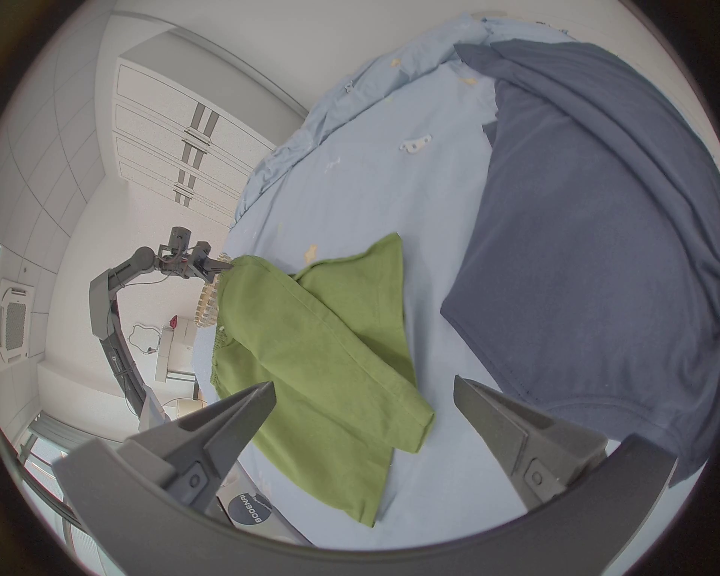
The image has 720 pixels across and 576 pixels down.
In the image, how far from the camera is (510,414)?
0.163 feet

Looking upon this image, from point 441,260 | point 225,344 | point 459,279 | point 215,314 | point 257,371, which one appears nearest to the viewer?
point 459,279

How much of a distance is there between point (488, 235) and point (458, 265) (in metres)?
0.035

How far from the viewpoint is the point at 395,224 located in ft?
0.711

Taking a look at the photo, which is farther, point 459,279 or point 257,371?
point 257,371

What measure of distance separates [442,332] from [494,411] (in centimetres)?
9.1

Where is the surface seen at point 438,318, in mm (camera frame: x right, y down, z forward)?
(66, 24, 151)

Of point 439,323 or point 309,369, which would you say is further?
point 309,369

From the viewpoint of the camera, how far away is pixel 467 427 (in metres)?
0.108

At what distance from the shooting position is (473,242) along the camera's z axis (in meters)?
0.142

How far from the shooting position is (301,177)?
0.512 metres

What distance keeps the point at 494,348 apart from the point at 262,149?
163.0cm

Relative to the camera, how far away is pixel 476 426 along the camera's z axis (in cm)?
6.5

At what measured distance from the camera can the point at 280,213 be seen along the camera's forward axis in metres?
0.508

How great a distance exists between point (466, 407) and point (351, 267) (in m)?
0.165

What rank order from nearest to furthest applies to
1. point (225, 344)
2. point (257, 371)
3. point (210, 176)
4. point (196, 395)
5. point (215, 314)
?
point (257, 371)
point (225, 344)
point (215, 314)
point (210, 176)
point (196, 395)

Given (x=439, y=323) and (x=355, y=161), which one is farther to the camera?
(x=355, y=161)

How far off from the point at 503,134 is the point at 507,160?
49 mm

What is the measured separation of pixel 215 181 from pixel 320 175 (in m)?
1.691

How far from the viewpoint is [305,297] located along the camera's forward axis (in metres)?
0.227

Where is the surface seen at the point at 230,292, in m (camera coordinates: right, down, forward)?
(-0.260, 0.009, 0.350)

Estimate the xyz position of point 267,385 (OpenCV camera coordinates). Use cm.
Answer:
(-4.4, 4.7, 8.3)

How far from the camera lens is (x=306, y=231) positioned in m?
0.356
